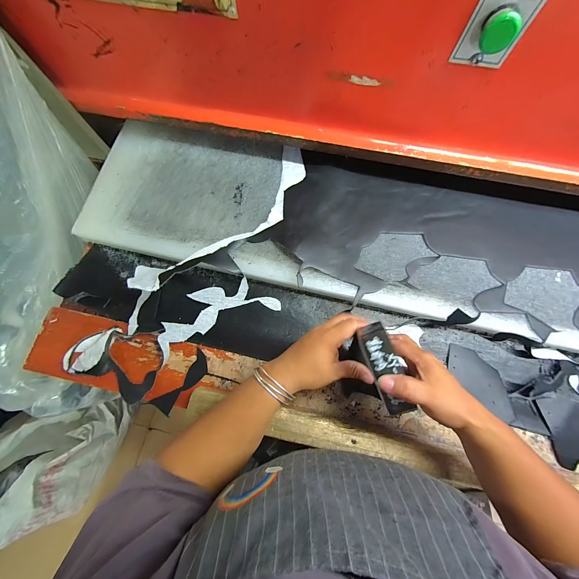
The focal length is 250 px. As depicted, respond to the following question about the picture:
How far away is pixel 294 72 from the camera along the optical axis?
1.173ft

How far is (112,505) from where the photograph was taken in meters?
0.24

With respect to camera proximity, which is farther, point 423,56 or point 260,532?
point 423,56

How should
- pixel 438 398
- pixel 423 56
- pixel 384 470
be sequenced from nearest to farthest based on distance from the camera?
1. pixel 384 470
2. pixel 438 398
3. pixel 423 56

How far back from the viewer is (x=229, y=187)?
1.602 ft

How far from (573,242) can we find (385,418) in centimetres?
47.3

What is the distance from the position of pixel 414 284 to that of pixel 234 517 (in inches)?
15.83

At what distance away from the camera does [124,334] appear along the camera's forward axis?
42.0 centimetres

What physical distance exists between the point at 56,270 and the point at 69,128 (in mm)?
273

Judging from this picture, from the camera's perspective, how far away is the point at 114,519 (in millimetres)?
228

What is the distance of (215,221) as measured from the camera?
1.544 feet

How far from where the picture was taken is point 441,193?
1.570ft

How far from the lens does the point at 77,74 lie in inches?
17.22

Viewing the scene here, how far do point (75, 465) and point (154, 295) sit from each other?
93.2 centimetres

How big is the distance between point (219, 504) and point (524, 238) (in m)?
0.62

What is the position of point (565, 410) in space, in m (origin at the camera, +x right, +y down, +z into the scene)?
(0.430, 0.189, 0.392)

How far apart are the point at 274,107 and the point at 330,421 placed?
50.1 centimetres

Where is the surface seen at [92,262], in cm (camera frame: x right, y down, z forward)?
(-37.1, -5.0, 47.3)

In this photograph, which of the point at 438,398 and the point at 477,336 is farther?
the point at 477,336

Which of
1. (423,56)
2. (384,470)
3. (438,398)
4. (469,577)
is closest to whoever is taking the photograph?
(469,577)

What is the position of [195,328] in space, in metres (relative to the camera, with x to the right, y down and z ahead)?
(-0.161, 0.067, 0.431)

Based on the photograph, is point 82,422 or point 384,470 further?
point 82,422

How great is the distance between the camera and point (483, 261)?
1.457ft
